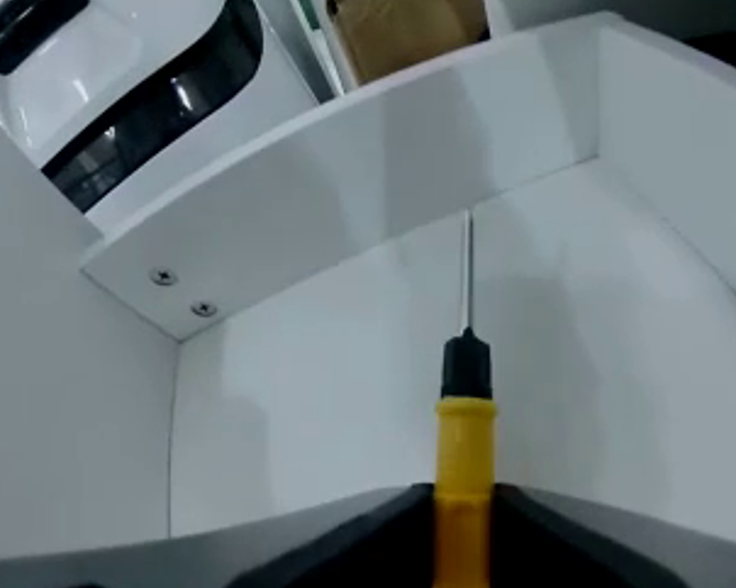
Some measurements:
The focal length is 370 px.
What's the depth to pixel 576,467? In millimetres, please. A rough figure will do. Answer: 109
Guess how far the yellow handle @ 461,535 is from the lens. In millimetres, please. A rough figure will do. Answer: 94
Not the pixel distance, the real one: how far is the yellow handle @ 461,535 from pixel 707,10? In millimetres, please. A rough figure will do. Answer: 317
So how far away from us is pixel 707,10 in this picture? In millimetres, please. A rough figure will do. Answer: 135
